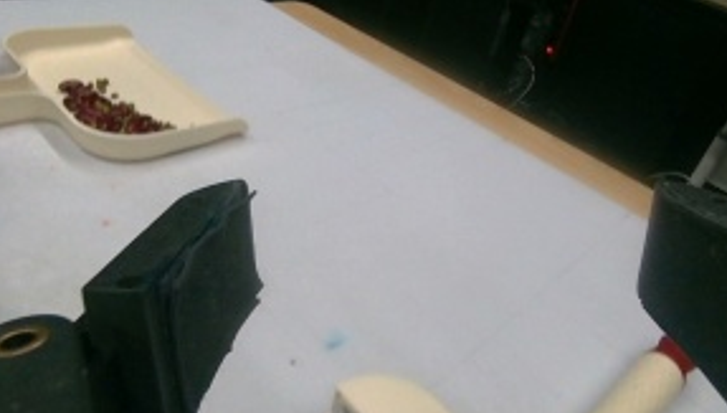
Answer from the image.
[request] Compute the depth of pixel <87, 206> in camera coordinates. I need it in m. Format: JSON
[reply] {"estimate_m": 0.308}
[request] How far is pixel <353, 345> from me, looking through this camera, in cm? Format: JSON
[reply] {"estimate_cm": 26.1}
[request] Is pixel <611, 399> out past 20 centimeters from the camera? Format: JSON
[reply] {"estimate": true}
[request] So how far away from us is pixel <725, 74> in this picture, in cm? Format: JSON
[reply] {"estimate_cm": 141.0}
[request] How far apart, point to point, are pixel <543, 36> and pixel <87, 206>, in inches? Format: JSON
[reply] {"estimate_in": 74.4}
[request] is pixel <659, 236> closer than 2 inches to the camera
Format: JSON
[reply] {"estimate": false}
